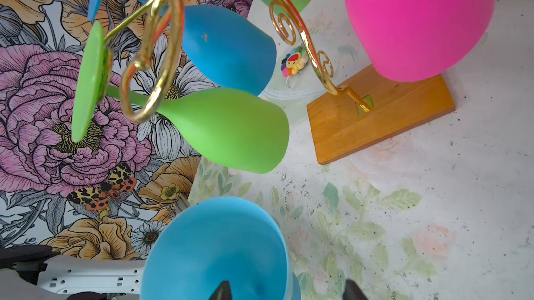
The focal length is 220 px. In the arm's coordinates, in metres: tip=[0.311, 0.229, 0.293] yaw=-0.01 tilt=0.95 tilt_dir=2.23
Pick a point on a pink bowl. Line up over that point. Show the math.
Pink bowl: pixel (419, 6)
Spot straight below the gripper: (416, 242)
Error right in the image: about 0.061 m
Error up in the image: about 0.134 m
Image right, in the arm's axes = (cos(yaw), sin(yaw)) = (cos(-0.01), sin(-0.01)) = (1.000, -0.010)
Image up, in the arm's axes = (-sin(yaw), cos(yaw)) = (0.010, 1.000)
Move = error right * image right + error up * image up = 0.061 * (1.000, -0.010) + 0.134 * (0.010, 1.000) = (0.062, 0.133) m
New position = tip + move = (0.311, 0.229) + (0.062, 0.133) = (0.373, 0.362) m
Length of the move = sqrt(0.062^2 + 0.133^2) = 0.147 m
Lined up before the move (within 0.02 m)? 0.147 >= 0.02, so no
